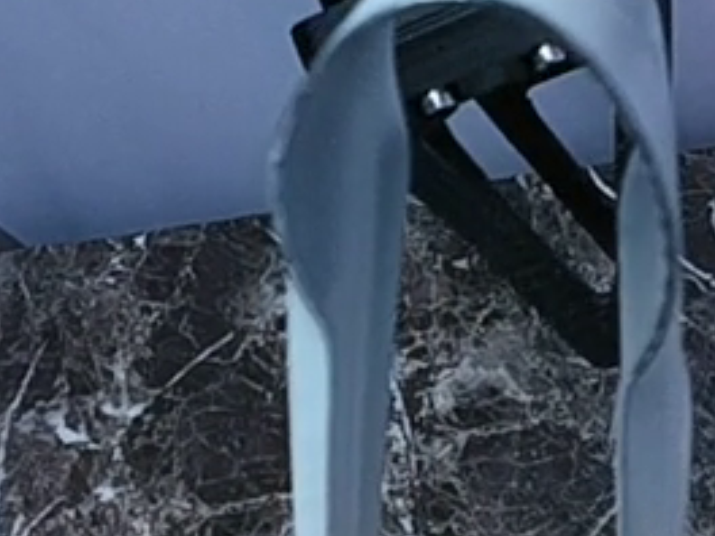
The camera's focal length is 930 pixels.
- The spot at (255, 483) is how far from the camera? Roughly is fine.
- 35 centimetres
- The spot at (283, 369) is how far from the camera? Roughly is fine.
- 40 centimetres
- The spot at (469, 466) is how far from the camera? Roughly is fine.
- 35 centimetres
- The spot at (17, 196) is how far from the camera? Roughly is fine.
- 51 centimetres
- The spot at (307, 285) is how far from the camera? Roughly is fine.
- 7 centimetres
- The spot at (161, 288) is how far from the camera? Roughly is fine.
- 44 centimetres
